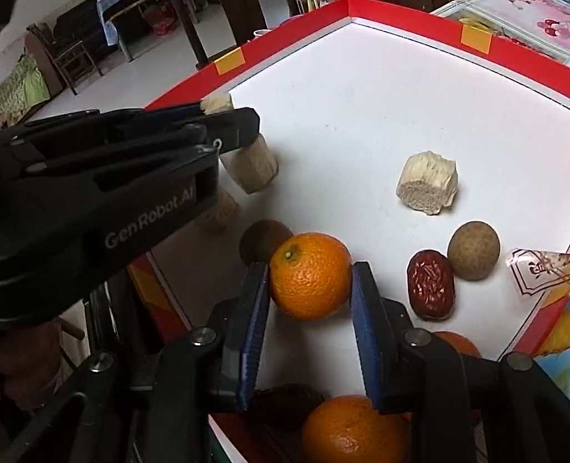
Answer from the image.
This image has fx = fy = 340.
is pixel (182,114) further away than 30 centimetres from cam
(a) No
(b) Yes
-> (a) No
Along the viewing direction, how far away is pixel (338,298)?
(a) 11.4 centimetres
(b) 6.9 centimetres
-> (a) 11.4 centimetres
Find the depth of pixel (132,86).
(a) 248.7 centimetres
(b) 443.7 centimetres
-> (a) 248.7 centimetres
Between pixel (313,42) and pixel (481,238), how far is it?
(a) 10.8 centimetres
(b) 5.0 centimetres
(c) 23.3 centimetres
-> (c) 23.3 centimetres
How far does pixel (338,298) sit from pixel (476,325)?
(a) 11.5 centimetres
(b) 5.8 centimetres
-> (b) 5.8 centimetres
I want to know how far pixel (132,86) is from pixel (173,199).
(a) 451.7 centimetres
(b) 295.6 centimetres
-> (b) 295.6 centimetres
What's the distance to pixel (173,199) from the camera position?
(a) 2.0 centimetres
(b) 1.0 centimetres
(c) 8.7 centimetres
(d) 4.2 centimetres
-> (c) 8.7 centimetres
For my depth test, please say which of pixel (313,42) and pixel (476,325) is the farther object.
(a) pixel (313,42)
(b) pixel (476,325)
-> (a) pixel (313,42)
